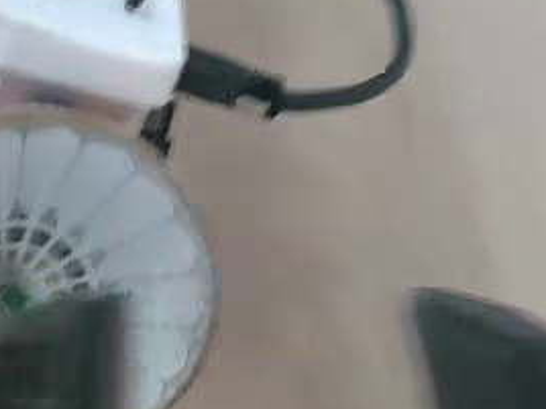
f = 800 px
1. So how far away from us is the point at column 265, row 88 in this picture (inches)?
9in
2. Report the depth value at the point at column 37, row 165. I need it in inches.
5in
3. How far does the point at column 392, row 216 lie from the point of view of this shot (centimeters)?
39cm
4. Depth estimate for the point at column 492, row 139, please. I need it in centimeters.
47cm
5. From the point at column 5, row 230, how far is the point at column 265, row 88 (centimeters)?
11cm
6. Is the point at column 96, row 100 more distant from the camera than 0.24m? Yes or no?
No
